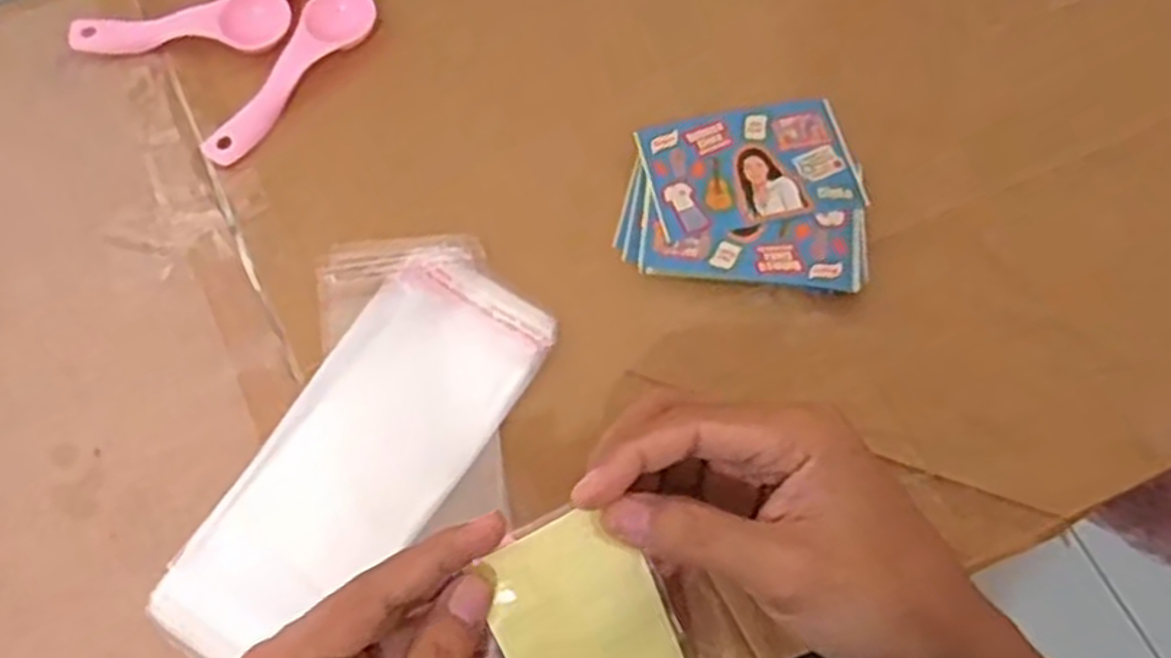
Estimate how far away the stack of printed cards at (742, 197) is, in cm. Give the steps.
Edges: (624, 200), (867, 200)
Real size ≈ 10.9 cm
Size in pixels = 867 − 624 = 243 px
Focal length ≈ 940 px
Distance = focal length × real size / size in pixels = 940 × 10.9 / 243 = 42.2 cm
